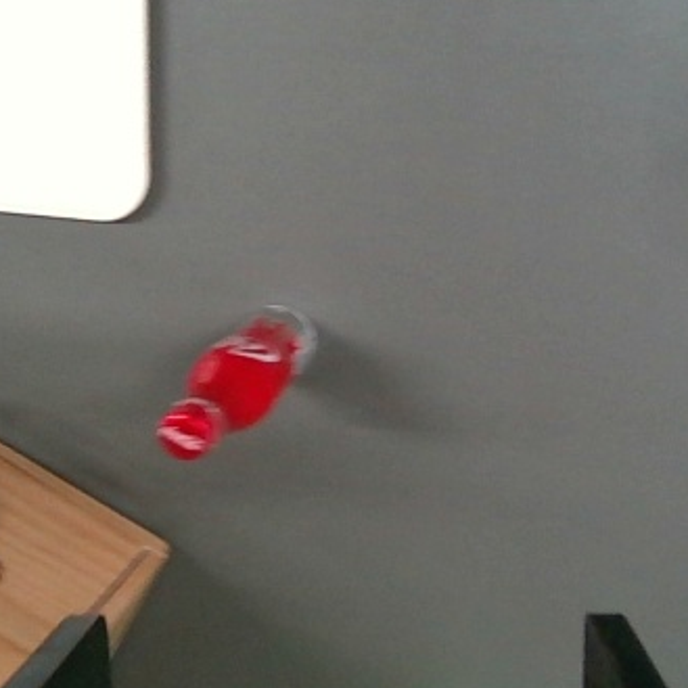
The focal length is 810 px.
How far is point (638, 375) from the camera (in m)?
0.560
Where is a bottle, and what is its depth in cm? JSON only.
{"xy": [241, 375], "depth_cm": 46.6}
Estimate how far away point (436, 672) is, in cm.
64.7
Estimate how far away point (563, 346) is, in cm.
56.0
